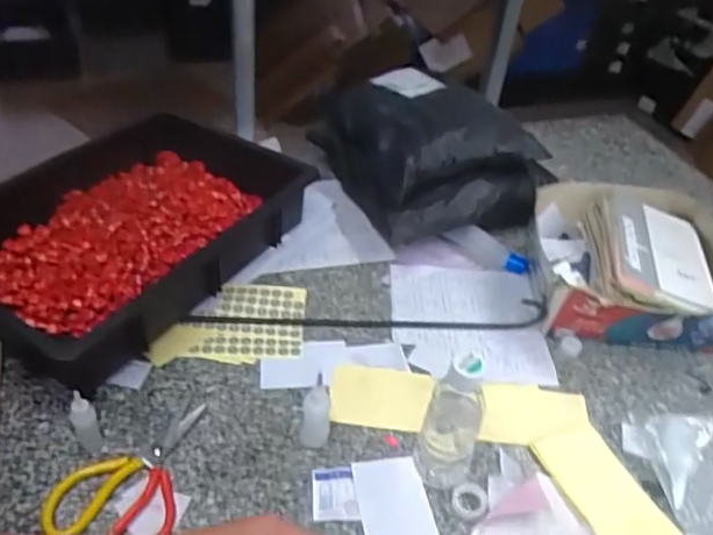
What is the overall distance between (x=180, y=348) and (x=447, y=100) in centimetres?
58.0

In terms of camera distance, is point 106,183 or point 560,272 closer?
point 560,272

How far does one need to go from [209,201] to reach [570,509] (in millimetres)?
624

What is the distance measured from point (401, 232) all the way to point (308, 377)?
28.5cm

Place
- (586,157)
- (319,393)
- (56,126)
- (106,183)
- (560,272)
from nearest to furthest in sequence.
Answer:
(319,393) → (560,272) → (106,183) → (586,157) → (56,126)

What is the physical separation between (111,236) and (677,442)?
74.0 centimetres

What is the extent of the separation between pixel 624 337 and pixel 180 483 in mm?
570

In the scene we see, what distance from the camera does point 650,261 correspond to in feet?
2.869

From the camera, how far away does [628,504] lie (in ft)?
2.246

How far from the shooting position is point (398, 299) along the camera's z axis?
909mm

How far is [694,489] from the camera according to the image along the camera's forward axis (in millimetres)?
697

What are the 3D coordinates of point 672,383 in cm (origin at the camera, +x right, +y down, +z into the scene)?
(40.2, 14.7, 82.8)

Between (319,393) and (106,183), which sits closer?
(319,393)

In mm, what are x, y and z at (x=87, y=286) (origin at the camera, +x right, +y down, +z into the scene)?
(-329, 24, 816)

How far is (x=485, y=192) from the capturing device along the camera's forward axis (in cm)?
97.7

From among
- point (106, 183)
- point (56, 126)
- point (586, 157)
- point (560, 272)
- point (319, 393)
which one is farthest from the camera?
point (56, 126)

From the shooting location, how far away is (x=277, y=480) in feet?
2.246

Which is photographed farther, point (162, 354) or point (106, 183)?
point (106, 183)

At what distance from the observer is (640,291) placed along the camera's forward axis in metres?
0.807

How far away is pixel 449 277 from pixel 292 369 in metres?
0.283

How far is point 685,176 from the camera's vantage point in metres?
1.244

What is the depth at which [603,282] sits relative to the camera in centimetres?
83.8

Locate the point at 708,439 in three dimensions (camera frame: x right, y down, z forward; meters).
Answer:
(0.388, 0.189, 0.717)
